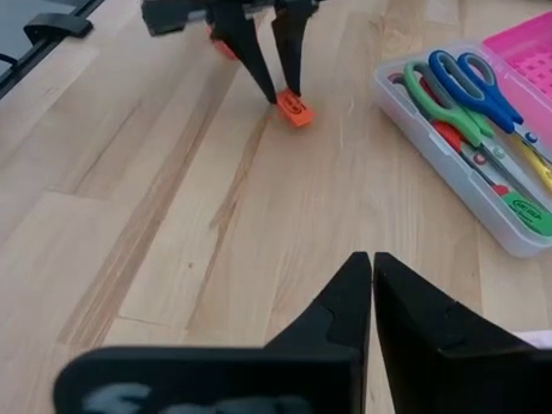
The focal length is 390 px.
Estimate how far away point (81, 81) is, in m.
0.360
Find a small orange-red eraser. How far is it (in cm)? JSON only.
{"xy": [297, 112], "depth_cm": 34.5}
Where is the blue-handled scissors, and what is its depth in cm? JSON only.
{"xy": [467, 78], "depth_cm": 34.6}
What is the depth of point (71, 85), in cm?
35.5
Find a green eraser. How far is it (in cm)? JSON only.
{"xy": [537, 216], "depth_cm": 28.1}
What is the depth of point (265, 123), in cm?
35.0
